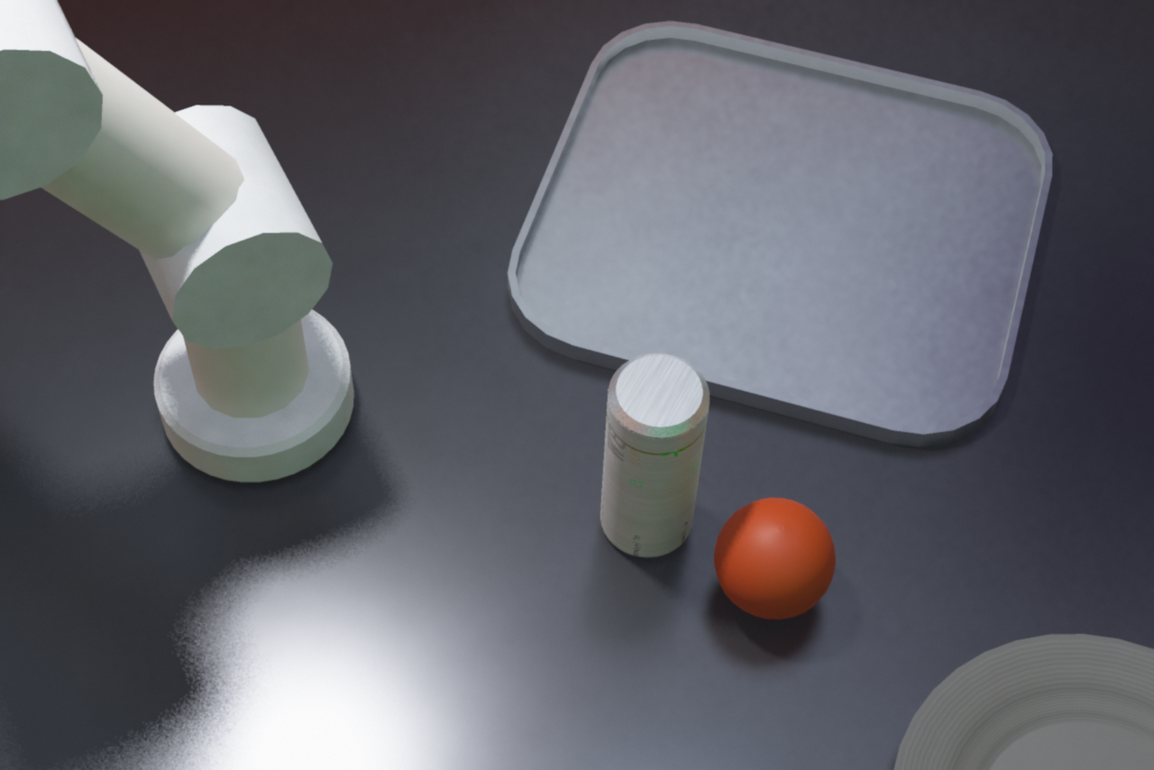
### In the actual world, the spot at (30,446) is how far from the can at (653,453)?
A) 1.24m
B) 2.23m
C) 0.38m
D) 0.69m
C

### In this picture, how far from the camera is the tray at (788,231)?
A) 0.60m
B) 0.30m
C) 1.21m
C

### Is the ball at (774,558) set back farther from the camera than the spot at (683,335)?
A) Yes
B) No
B

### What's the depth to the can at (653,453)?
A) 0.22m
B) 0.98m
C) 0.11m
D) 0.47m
B

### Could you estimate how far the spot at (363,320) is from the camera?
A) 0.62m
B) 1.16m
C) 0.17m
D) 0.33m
B

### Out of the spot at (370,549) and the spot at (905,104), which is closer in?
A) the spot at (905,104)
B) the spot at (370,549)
B

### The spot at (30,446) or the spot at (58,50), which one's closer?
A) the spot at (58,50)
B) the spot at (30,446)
A

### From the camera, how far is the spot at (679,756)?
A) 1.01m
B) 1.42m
A

